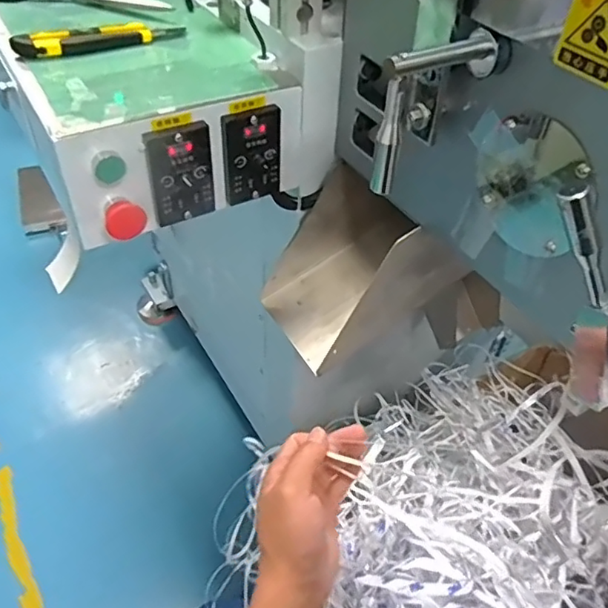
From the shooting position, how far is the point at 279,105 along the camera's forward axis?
596 mm

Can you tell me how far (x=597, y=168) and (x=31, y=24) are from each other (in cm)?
64.7

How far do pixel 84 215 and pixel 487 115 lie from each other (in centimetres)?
37.8

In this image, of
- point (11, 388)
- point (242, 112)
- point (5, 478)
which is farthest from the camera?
point (11, 388)

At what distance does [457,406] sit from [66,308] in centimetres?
122.9

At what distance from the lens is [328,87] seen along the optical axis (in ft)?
1.98

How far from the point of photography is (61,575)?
1170 mm

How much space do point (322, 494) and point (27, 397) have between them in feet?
4.32

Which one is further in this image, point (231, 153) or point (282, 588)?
point (231, 153)

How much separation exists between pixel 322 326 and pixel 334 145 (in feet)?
0.70

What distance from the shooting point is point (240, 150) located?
588 mm

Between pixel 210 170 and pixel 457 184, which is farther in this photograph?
pixel 210 170

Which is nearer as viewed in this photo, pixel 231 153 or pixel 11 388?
pixel 231 153

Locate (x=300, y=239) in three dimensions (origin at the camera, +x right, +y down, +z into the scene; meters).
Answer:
(-0.004, -0.081, 0.722)

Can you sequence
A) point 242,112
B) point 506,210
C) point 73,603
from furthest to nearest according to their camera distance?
point 73,603
point 242,112
point 506,210

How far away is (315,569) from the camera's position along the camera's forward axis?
0.40 m

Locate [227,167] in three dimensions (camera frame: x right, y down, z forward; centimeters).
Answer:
(-8.0, -14.3, 59.7)

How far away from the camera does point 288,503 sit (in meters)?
0.40

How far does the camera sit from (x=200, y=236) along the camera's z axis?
1.24m

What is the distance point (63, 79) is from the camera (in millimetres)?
564

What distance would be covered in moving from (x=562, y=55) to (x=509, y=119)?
72 mm

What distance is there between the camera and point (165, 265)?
1.54 m

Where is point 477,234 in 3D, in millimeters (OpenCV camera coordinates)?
(154, -61, 503)
